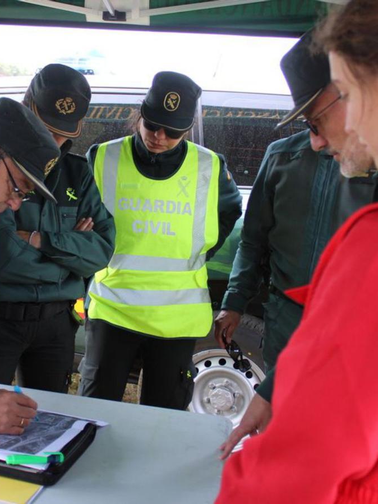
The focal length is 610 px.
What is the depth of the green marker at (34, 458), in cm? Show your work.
Edge pixels: (5, 460), (64, 457)
True size across the view ~ 12.8 cm
Apparent size = sqrt((64 - 5)**2 + (460 - 457)**2) = 59 px
Depth = focal length * true size / apparent size = 610 * 12.8 / 59 = 132.3 cm
